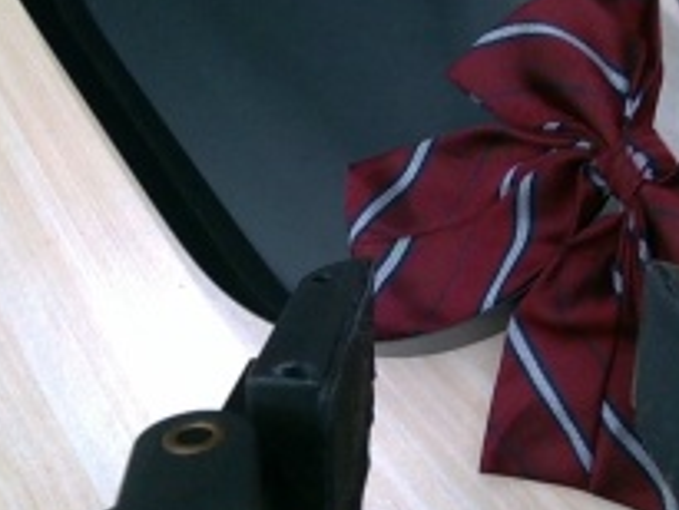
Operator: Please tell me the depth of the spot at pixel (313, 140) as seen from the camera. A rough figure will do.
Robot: Approximately 10 in
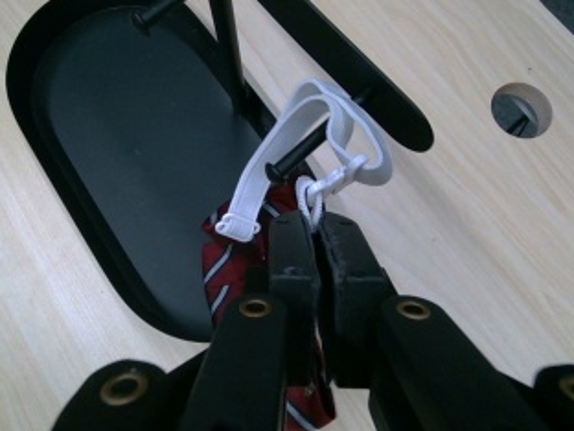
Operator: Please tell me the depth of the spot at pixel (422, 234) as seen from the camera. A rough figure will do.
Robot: Approximately 12 in
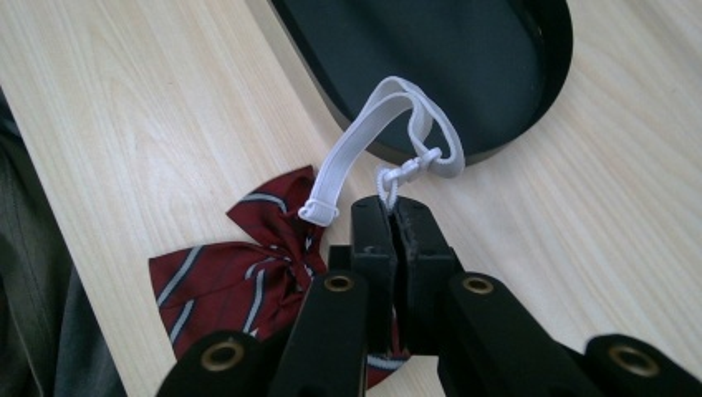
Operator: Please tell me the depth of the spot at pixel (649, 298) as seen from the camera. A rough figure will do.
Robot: Approximately 8 in
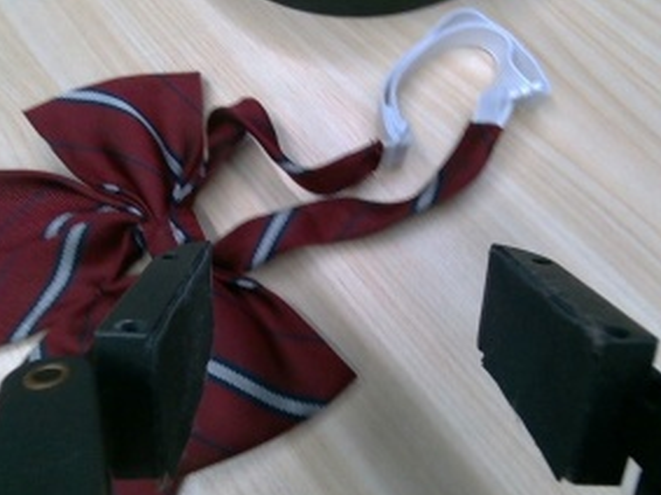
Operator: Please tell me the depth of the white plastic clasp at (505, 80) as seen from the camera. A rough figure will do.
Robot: Approximately 7 in
